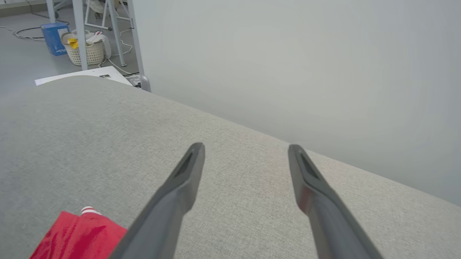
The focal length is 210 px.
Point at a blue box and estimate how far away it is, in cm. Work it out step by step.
Position in the image: (53, 29)
Opposite edges: (54, 23), (59, 55)
Size in pixels = sqrt((59 - 54)**2 + (55 - 23)**2) = 32 px
Actual size ~ 18.7 cm
Depth = focal length * actual size / size in pixels = 210 * 18.7 / 32 = 122.7 cm
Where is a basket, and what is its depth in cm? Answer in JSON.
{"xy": [95, 48], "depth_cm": 120.1}
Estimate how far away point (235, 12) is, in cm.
47.9
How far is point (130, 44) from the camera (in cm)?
161.4
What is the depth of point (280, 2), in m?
0.427
